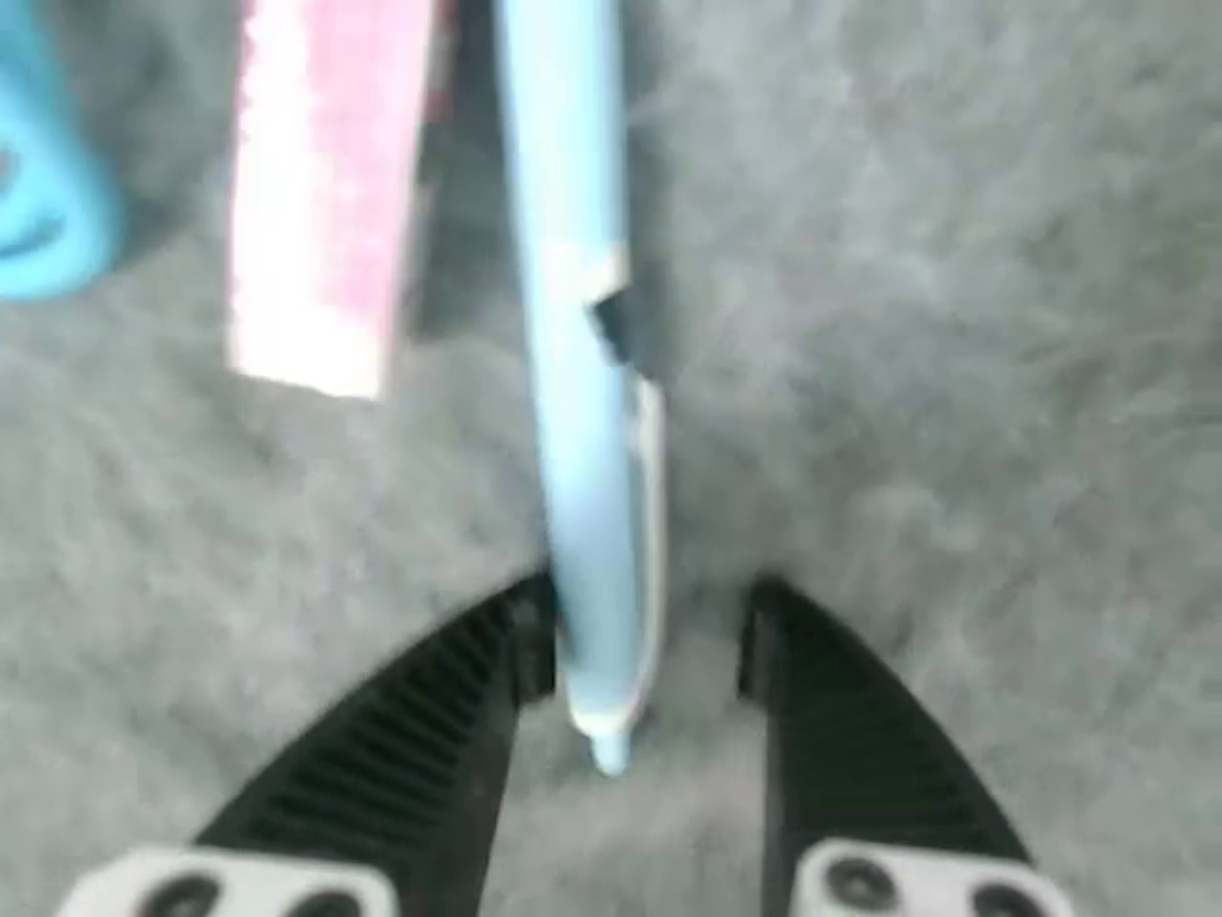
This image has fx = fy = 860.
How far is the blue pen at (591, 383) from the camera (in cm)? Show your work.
True size: about 1.4 cm
Edges: (531, 390), (647, 377)
Size in the image = sqrt((647 - 531)^2 + (390 - 377)^2) = 117 px
Distance = focal length * true size / size in the image = 860 * 1.4 / 117 = 10.3 cm
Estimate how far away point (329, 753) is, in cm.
9.1
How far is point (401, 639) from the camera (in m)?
0.123
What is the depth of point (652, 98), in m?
0.093
